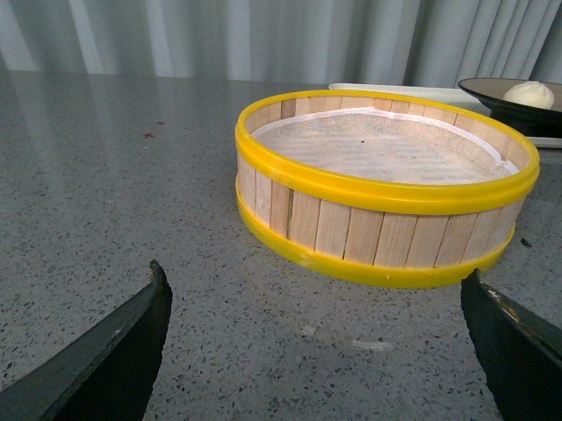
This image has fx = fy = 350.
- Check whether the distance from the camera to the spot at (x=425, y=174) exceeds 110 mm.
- Yes.
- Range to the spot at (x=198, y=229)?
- 25.0 cm.
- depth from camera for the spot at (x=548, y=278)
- 22.1 cm.
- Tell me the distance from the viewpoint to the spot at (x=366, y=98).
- 36.1 cm.
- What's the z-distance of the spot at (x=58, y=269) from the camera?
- 20.8 cm.
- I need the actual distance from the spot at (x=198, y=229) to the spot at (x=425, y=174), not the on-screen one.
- 18.3 cm.
